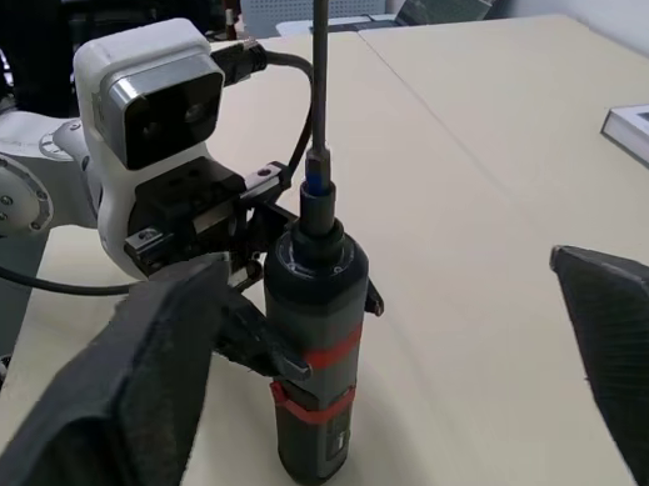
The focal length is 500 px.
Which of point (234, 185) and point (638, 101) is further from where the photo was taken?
point (638, 101)

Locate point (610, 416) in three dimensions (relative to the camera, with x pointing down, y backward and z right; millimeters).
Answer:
(29, -81, 48)

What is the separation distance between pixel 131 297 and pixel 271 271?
8.3cm

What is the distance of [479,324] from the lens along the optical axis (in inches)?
12.21

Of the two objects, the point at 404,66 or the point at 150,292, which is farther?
the point at 404,66

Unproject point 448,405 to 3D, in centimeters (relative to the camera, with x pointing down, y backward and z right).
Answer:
(8.9, -27.0, 6.8)

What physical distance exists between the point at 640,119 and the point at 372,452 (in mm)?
423

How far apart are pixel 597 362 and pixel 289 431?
154mm

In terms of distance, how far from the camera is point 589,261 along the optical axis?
0.088m

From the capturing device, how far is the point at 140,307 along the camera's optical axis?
0.242 feet

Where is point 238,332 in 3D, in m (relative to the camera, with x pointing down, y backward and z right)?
(0.030, -0.168, -0.029)

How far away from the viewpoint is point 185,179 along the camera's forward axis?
20.5 centimetres

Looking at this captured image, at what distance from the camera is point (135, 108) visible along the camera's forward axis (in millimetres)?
162

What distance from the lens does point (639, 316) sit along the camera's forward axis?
0.072 metres

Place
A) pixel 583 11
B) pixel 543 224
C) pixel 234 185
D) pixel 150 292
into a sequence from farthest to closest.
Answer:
pixel 583 11, pixel 543 224, pixel 234 185, pixel 150 292

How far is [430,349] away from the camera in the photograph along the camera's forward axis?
297 mm

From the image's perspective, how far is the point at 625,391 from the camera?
7.7 cm

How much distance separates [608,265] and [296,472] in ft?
0.638

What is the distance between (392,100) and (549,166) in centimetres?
19.4

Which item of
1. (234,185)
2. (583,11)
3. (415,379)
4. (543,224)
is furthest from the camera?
(583,11)

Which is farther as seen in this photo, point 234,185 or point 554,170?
point 554,170

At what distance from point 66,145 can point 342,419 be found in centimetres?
18.6

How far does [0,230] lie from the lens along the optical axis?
261 millimetres
